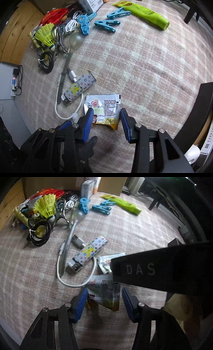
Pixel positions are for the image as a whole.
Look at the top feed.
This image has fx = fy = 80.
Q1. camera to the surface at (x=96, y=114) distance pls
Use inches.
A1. That's 5.2 inches.

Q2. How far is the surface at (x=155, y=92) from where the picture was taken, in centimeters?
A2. 11.3 centimeters from the camera.

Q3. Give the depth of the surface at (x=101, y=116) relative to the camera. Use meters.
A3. Approximately 0.129 meters.

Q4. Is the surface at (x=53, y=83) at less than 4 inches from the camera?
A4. No

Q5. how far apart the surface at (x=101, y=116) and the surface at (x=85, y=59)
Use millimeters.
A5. About 107 millimeters apart.

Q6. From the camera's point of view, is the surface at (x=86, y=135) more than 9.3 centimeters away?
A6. No

